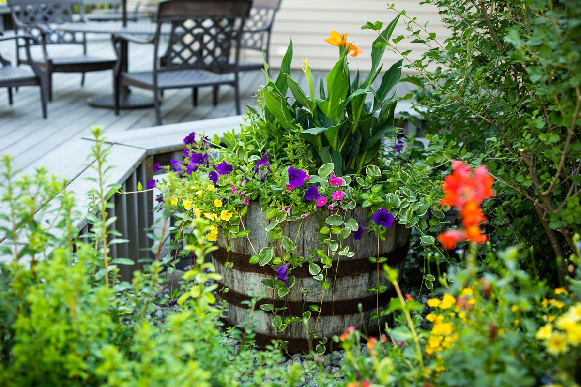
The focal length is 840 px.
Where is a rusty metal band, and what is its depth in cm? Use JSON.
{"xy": [304, 269], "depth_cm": 287.5}
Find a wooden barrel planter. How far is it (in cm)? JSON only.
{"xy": [299, 302], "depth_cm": 290.8}
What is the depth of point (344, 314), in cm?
293.6
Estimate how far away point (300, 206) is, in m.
2.803
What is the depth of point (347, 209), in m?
2.815
